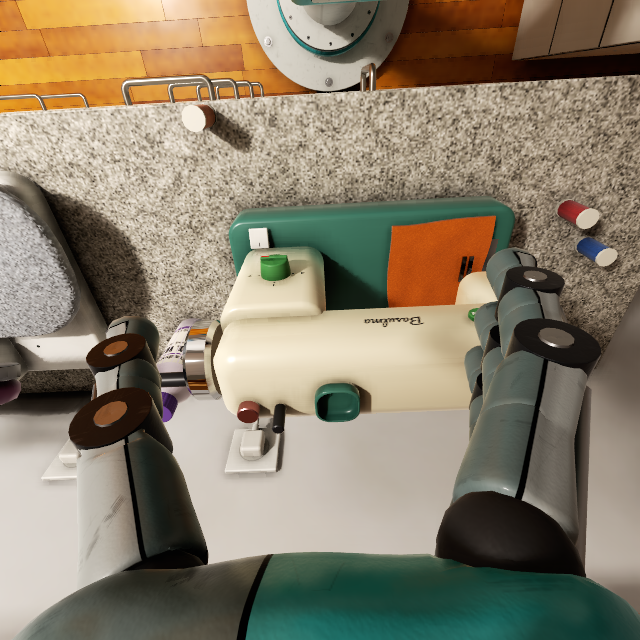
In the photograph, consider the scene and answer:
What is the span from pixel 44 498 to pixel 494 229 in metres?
0.79

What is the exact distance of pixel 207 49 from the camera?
1.10 m

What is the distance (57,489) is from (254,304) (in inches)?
19.27

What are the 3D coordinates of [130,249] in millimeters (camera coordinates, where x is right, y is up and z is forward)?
(-305, 113, 551)

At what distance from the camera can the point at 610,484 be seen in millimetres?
508

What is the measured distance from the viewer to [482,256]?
0.49m

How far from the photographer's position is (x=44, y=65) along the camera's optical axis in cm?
112.2

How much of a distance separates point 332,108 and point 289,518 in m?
0.56

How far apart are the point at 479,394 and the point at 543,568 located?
8.0cm

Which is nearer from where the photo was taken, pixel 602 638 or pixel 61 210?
pixel 602 638

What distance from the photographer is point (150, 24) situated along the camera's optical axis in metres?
1.07

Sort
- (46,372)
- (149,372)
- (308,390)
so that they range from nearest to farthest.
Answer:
(149,372) → (308,390) → (46,372)

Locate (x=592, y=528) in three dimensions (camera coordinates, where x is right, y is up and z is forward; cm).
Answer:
(36.6, -28.0, 46.0)

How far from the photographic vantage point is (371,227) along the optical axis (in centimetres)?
47.2

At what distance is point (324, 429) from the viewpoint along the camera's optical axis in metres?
0.62

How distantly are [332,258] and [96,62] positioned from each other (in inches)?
48.35

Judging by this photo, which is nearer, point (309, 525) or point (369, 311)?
point (369, 311)

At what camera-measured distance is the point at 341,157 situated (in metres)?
0.48

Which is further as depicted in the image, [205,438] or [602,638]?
[205,438]

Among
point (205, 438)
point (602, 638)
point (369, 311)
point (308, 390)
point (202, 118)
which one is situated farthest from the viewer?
point (205, 438)

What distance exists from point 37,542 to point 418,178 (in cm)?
74.6

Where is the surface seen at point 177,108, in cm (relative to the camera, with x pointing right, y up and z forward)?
(-18.5, 27.4, 44.4)

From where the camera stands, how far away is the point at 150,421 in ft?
0.26
